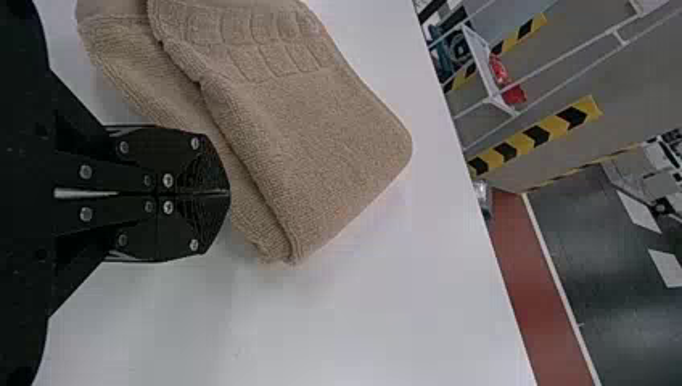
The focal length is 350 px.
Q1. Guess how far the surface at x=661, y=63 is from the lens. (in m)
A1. I'd estimate 1.5 metres.

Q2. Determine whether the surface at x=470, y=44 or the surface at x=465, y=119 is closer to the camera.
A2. The surface at x=470, y=44 is closer.

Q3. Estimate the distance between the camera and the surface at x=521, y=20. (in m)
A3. Maybe 2.1 metres.

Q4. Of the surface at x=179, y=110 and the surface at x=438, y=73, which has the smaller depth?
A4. The surface at x=179, y=110 is closer to the camera.

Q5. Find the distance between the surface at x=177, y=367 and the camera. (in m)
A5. Estimated at 0.2 metres.

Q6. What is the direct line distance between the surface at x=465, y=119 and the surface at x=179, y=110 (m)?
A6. approx 2.3 metres

